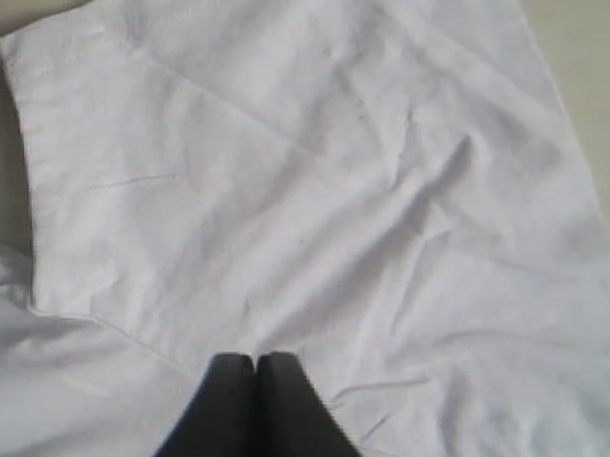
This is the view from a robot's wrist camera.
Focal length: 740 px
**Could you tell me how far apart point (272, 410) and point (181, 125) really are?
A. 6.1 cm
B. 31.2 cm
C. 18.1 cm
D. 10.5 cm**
C. 18.1 cm

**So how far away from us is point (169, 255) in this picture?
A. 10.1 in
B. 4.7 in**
A. 10.1 in

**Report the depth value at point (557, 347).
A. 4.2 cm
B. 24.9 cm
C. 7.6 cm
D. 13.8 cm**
B. 24.9 cm

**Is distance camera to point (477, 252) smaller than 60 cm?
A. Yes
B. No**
A. Yes

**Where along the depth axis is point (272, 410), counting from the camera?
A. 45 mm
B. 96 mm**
B. 96 mm

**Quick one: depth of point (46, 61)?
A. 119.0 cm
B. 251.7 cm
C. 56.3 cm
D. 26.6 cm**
D. 26.6 cm

